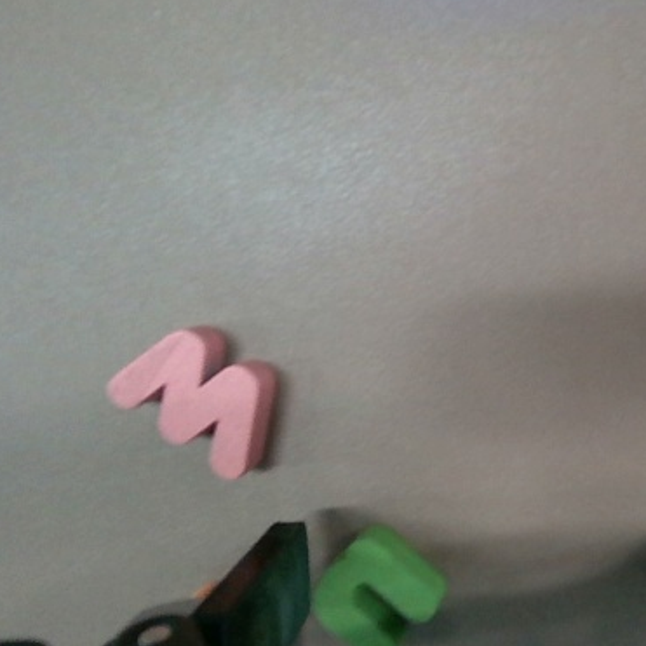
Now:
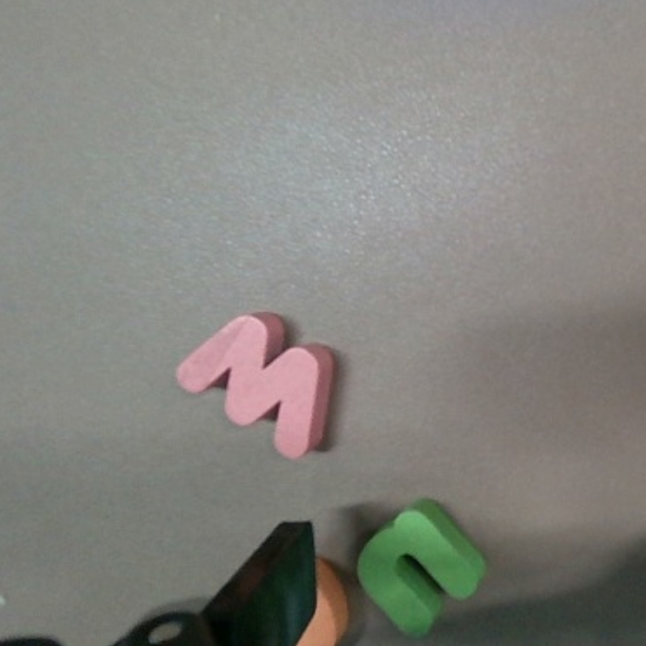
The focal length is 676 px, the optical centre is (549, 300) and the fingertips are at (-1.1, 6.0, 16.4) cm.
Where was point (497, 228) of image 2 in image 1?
[447, 250]
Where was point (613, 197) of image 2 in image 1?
[568, 221]
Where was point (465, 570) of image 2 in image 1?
[425, 593]
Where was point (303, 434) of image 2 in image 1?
[241, 454]
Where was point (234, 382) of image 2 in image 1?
[168, 399]
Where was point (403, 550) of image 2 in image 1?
[358, 580]
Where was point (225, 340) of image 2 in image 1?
[160, 355]
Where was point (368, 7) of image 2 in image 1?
[319, 11]
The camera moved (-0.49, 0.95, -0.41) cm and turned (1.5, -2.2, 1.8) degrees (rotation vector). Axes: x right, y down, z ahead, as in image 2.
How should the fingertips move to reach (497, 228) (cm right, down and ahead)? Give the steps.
Match in image 1: (447, 250)
Lens distortion: small
Corrected for the turn = (447, 250) rotated by (-1.5, 2.2, -1.8) degrees = (472, 271)
Shift in y = 271 - 228 = 43 px
Pixels from centre = 271 - 300 = -29 px
Depth = (focal length × move down - pixels from centre × move ahead) / shift = (676 × 0.95 - (-29) × (-0.41)) / 43 = (642.2 - 11.89) / 43 = 630.31 / 43 = 14.7 cm
Right of the camera = (x - centre x) × depth / focal length = (497 - 549) × 14.7 / 676 = -1.1 cm
Down from the camera = (y - centre y) × depth / focal length = (228 - 300) × 14.7 / 676 = -1.6 cm
From the fingertips = (right, down, depth) - fingertips = (-1.1, -1.6, 14.7) - (-1.1, 6.0, 16.4) = (0.0, -7.6, -1.7) cm
Between the fingers? no
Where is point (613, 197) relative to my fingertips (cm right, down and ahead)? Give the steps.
Match in image 1: (568, 221)
Lens distortion: small
Corrected for the turn = (568, 221) rotated by (-1.5, 2.2, -1.8) degrees = (592, 238)
Shift in y = 238 - 197 = 41 px
Pixels from centre = 238 - 300 = -62 px
Depth = (focal length × move down - pixels from centre × move ahead) / shift = (676 × 0.95 - (-62) × (-0.41)) / 41 = (642.2 - 25.42) / 41 = 616.78 / 41 = 15.0 cm
Right of the camera = (x - centre x) × depth / focal length = (613 - 549) × 15.0 / 676 = 1.4 cm
Down from the camera = (y - centre y) × depth / focal length = (197 - 300) × 15.0 / 676 = -2.3 cm
From the fingertips = (right, down, depth) - fingertips = (1.4, -2.3, 15.0) - (-1.1, 6.0, 16.4) = (2.5, -8.3, -1.4) cm
Between the fingers? no
